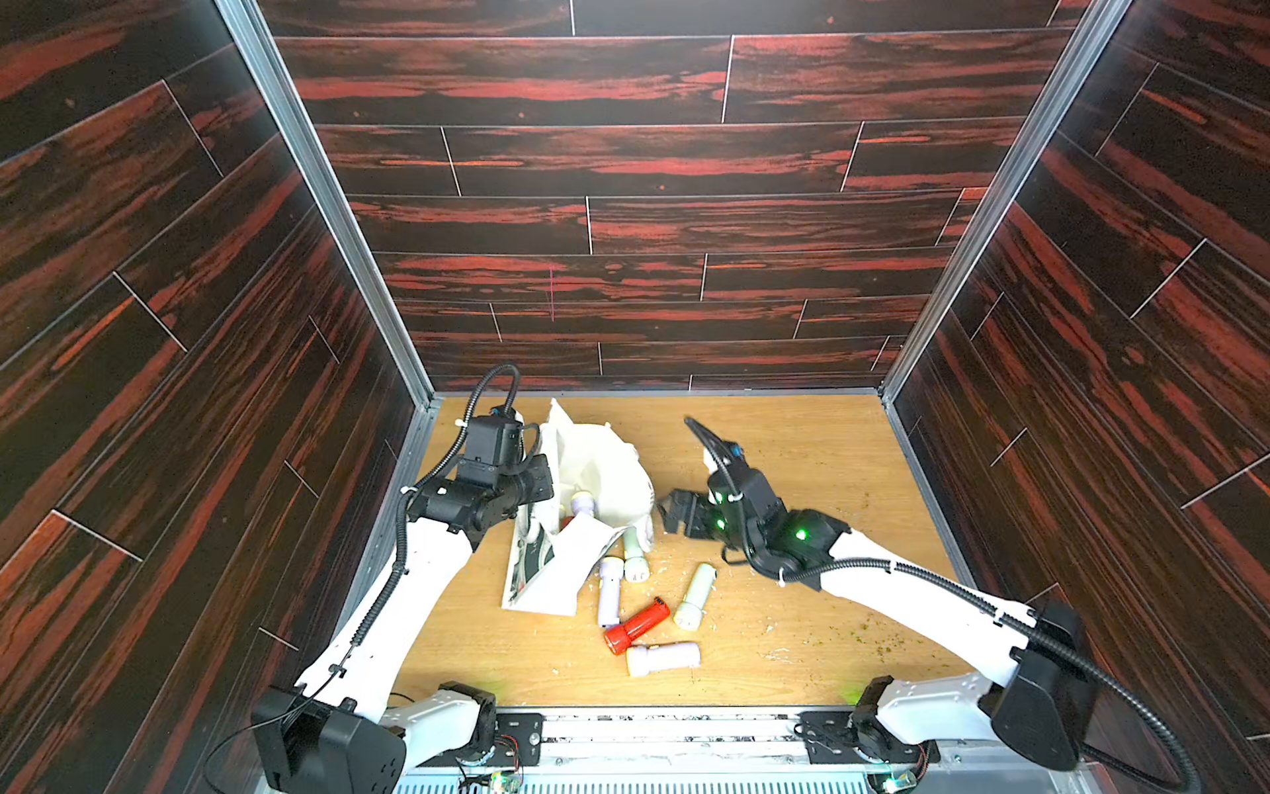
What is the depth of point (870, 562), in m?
0.508
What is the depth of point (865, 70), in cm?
72.2
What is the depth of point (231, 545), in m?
0.679
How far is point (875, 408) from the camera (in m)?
1.196
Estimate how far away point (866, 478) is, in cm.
106.2
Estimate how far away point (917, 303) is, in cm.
105.3
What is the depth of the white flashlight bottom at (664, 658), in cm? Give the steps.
Edge pixels: (628, 661), (701, 655)
Real span ≈ 12.3 cm
Span in the image = √((701 − 628)² + (661 − 655)²) = 73 px
Focal length ≈ 480 px
Depth = focal length × real span ÷ span in the image = 480 × 12.3 ÷ 73 = 80.9 cm
